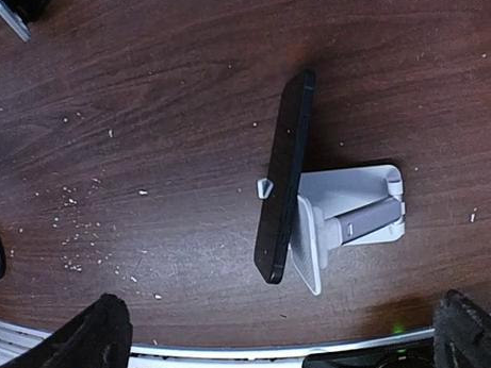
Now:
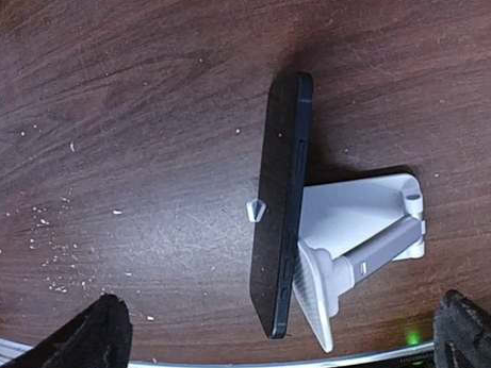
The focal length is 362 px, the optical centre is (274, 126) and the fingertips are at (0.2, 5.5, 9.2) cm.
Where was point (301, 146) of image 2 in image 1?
[304, 121]
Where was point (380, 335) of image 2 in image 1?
[367, 320]
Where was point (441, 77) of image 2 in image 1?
[419, 87]
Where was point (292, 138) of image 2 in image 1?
[297, 115]
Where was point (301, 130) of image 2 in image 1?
[305, 109]
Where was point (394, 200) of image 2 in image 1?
[380, 186]
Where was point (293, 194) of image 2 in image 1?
[295, 157]
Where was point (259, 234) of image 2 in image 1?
[265, 209]
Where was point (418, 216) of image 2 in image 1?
[398, 197]
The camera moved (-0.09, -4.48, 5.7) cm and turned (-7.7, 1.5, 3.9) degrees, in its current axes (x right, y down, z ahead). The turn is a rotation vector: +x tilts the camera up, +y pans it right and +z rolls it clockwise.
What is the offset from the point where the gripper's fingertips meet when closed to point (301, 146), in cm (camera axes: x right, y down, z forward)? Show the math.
In image 1: (304, 121)
Lens distortion: small
Corrected for the turn = (304, 121) rotated by (7.7, -1.5, -3.9) degrees = (293, 70)
Disparity in y = 70 - 146 = -76 px
Pixels from centre = 70 - 126 = -56 px
Depth = (focal length * move down - pixels from centre * move ahead) / disparity = (362 * (-4.48) - (-56) * 5.7) / (-76) = (-1621.76 - (-319.2)) / (-76) = -1302.56 / (-76) = 17.1 cm
Right of the camera = (x - centre x) * depth / focal length = (301 - 274) * 17.1 / 362 = 1.3 cm
Down from the camera = (y - centre y) * depth / focal length = (146 - 126) * 17.1 / 362 = 0.9 cm
From the fingertips = (right, down, depth) - fingertips = (1.3, 0.9, 17.1) - (0.2, 5.5, 9.2) = (1.1, -4.6, 7.9) cm
Between the fingers? no
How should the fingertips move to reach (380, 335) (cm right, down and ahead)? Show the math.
In image 1: (367, 320)
Lens distortion: too large to triangulate
Depth by eye ≈ 26.6 cm
Right of the camera ≈ 9.1 cm
Down from the camera ≈ 18.0 cm
From the fingertips = (right, down, depth) - fingertips = (9.1, 18.0, 26.6) - (0.2, 5.5, 9.2) = (8.9, 12.5, 17.4) cm
Between the fingers? no
